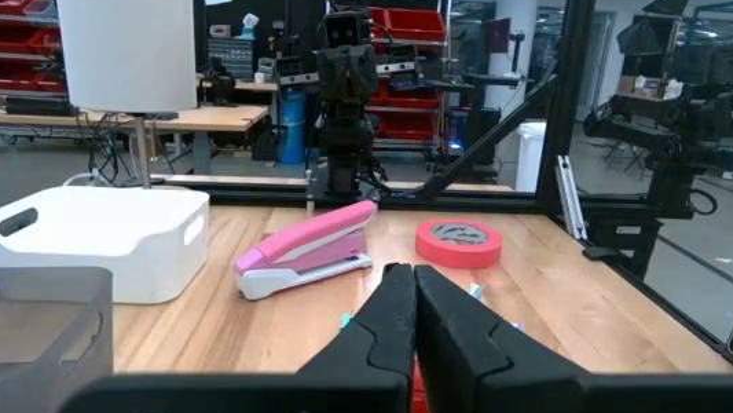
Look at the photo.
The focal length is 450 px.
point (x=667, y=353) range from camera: 16.3 inches
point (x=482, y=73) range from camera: 179.8 inches
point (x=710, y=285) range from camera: 94.4 inches
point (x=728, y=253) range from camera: 108.9 inches
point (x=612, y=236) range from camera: 31.4 inches
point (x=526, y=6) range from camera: 180.6 inches
